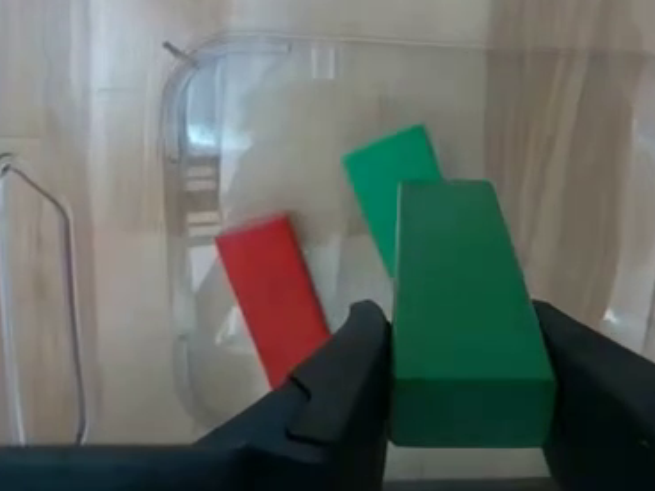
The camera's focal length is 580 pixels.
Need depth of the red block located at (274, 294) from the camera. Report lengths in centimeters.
approximately 20 cm
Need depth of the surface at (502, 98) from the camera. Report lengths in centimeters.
approximately 20 cm
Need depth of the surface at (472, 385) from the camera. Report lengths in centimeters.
approximately 8 cm
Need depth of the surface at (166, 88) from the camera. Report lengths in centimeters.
approximately 20 cm
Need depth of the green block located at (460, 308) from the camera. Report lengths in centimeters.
approximately 10 cm
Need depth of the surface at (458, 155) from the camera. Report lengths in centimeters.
approximately 21 cm
